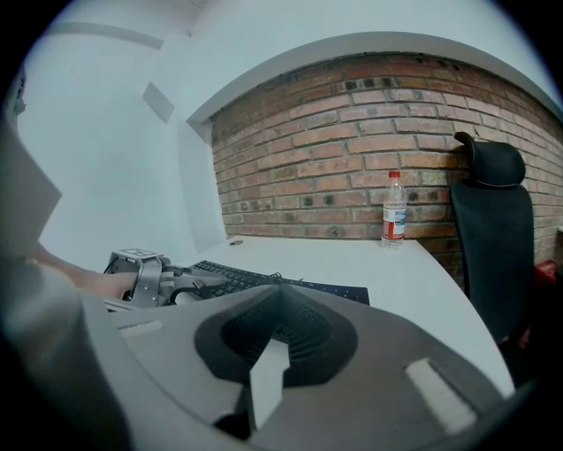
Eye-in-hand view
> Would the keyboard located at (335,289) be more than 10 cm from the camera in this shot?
Yes
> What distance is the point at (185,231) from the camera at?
64.8 cm
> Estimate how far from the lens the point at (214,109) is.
53.0 cm
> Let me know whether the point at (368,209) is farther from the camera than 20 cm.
Yes
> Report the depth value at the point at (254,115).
53.0 cm
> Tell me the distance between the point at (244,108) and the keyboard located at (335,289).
83.4 cm
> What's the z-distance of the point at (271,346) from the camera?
15.8 cm
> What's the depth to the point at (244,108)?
53.9 cm
